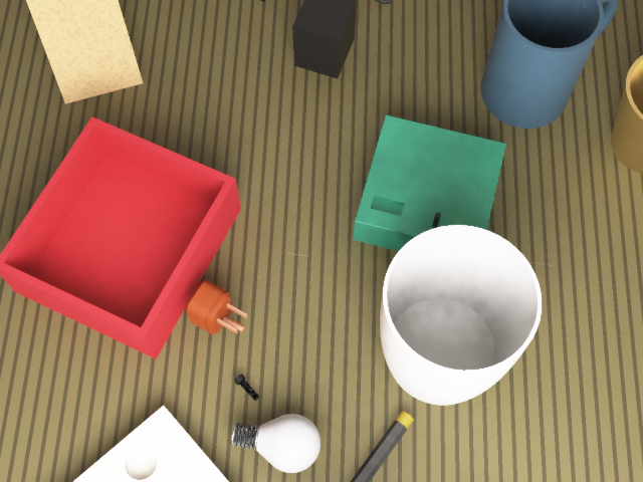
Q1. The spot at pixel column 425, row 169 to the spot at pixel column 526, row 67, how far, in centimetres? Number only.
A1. 10

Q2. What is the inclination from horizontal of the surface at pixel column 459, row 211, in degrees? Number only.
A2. 0

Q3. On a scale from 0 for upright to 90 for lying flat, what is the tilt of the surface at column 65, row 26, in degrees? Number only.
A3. 24

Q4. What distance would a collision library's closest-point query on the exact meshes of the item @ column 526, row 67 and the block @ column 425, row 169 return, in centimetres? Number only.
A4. 4

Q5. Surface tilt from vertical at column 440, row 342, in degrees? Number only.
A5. 90

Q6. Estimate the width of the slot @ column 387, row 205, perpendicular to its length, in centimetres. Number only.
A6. 1

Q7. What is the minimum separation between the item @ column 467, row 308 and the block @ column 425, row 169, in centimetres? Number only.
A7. 2

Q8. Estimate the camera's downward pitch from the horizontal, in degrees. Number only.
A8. 67

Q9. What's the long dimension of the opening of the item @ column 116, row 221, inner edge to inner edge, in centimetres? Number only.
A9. 12

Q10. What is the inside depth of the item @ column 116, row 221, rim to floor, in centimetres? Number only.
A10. 4

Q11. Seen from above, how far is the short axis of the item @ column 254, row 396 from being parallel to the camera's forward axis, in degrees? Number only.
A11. 47

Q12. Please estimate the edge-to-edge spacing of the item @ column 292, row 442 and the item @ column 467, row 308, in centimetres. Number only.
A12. 6

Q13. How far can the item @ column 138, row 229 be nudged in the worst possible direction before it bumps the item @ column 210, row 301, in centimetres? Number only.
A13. 1

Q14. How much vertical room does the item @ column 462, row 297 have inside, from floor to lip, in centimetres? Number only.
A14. 11

